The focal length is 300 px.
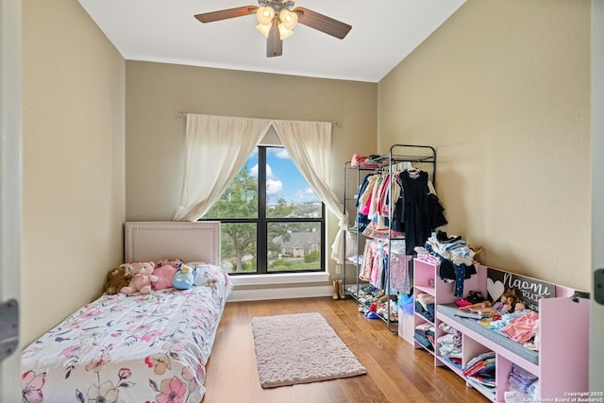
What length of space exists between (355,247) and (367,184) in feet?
2.97

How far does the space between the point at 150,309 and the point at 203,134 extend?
207 cm

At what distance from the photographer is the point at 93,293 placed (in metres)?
2.77

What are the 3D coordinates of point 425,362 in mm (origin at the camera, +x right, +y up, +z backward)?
(964, -1263, -2361)

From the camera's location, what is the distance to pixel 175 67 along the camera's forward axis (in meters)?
3.61

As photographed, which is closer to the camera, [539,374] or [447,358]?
[539,374]

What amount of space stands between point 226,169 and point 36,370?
8.23 feet

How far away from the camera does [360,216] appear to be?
3643mm

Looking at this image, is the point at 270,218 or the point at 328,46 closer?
the point at 328,46

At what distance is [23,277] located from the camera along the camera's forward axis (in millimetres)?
1814

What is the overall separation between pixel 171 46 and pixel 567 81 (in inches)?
135

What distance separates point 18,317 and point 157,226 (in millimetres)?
3129

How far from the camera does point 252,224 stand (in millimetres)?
3947

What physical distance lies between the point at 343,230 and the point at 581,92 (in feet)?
8.60

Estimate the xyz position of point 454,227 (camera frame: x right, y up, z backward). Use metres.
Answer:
(1.36, -0.24, -2.70)

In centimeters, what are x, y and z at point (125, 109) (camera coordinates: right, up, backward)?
(-204, 106, -350)

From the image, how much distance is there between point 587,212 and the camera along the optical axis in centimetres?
164

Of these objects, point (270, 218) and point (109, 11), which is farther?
point (270, 218)

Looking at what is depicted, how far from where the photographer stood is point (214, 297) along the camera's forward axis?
2.82 meters

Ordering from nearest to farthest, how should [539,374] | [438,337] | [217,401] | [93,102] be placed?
[539,374] → [217,401] → [438,337] → [93,102]

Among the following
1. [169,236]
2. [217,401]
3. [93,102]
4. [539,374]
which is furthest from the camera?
[169,236]

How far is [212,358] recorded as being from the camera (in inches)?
96.7

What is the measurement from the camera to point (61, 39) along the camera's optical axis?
225 cm
